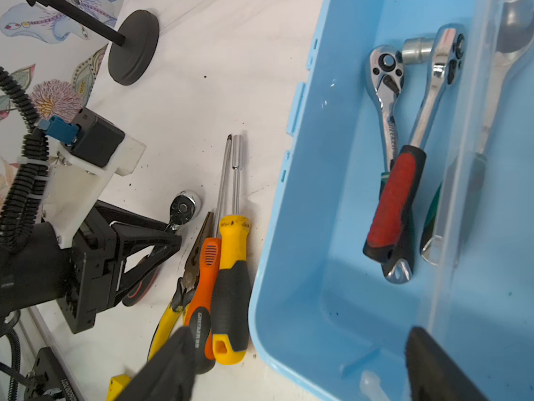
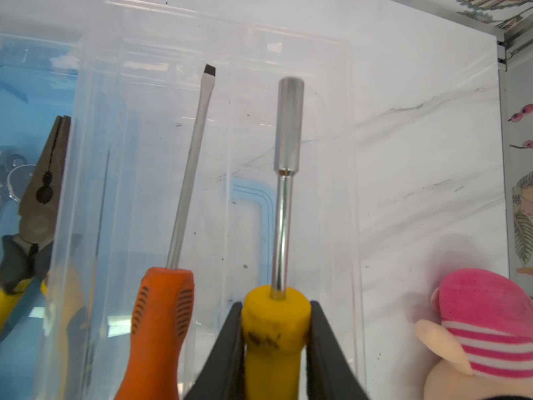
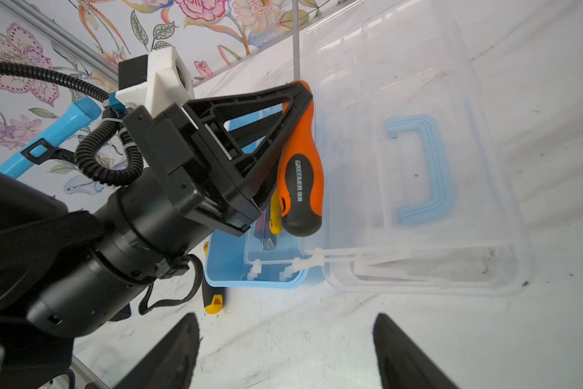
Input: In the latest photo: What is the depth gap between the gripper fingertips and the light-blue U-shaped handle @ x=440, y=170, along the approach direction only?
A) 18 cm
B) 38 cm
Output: A
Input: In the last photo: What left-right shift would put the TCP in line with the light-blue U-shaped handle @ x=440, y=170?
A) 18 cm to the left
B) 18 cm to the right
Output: B
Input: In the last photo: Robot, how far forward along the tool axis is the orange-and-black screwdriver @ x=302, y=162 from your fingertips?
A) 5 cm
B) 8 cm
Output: B
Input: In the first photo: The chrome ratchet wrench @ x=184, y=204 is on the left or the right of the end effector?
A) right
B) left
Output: B
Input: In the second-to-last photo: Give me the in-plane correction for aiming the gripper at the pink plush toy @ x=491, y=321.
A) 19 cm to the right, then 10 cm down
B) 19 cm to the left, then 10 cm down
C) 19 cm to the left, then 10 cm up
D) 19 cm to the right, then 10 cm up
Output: A
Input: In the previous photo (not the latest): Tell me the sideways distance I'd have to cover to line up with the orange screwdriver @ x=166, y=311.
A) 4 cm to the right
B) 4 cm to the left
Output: B
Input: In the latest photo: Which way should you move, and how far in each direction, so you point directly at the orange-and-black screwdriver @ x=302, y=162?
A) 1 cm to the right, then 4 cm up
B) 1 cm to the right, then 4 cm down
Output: A
